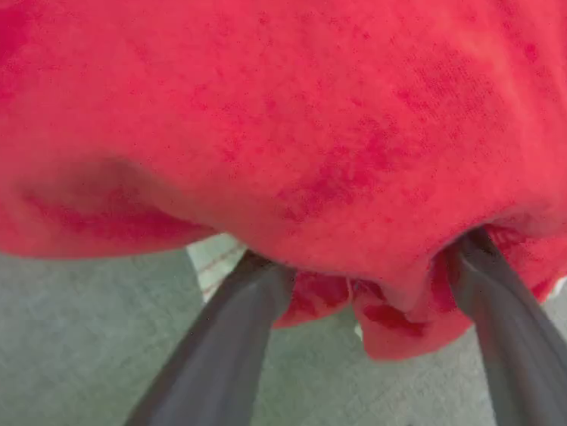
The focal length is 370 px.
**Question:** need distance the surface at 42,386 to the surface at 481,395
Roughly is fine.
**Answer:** About 130 millimeters

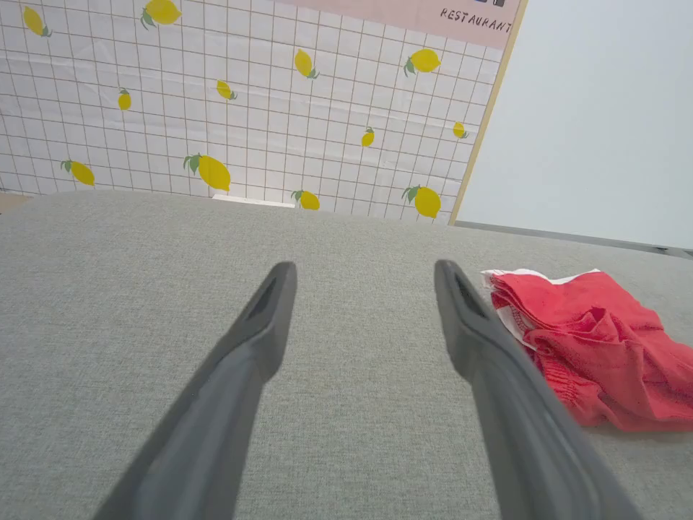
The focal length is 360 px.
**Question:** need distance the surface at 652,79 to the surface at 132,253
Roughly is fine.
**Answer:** About 1396 millimeters

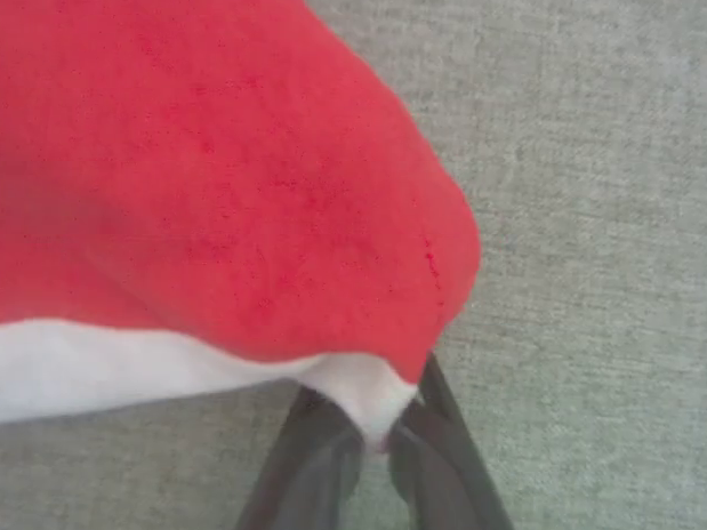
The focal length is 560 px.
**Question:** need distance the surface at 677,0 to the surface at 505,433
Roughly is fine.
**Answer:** About 88 millimeters

